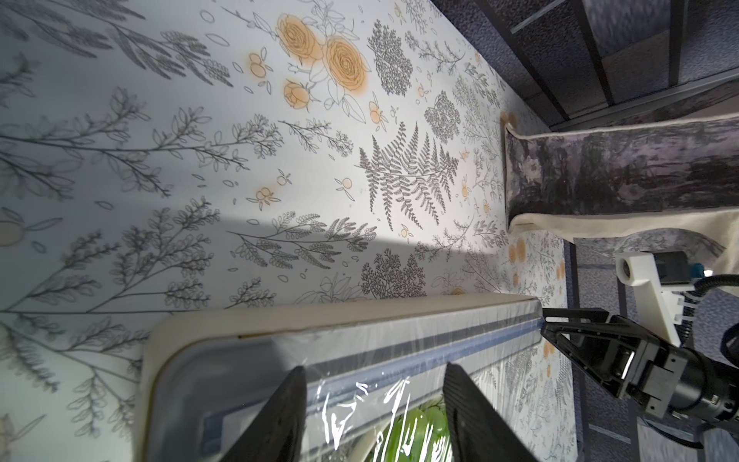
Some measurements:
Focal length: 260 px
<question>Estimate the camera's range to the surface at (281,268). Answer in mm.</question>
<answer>163 millimeters</answer>
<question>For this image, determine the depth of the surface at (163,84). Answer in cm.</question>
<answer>12.8 centimeters</answer>
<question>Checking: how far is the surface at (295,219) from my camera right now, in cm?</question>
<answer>17.1 centimeters</answer>
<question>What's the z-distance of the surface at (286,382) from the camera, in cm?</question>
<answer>8.2 centimeters</answer>
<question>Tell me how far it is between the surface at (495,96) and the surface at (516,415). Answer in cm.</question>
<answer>45.3 centimeters</answer>
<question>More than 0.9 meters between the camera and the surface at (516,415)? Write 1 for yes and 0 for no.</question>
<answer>0</answer>
